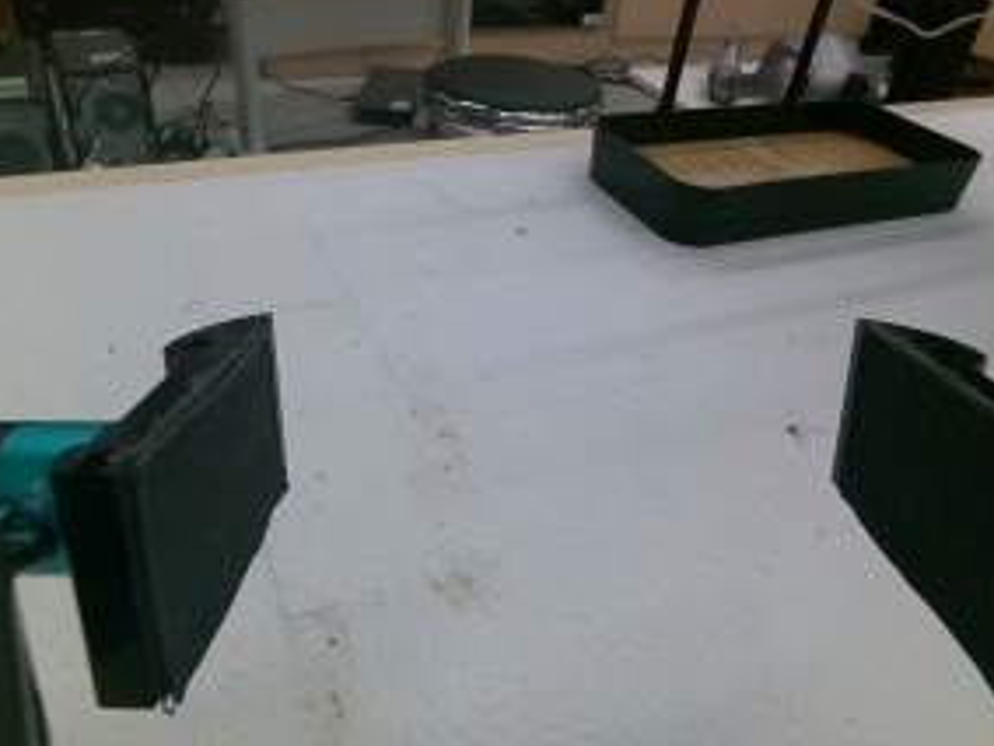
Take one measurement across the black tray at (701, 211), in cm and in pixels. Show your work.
Real span ≈ 20.3 cm
Edges: (596, 183), (977, 160)
Span in the image = √((977 - 596)² + (183 - 160)²) = 382 px
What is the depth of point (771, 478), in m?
0.237
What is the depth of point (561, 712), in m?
0.171
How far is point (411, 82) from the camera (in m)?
2.397
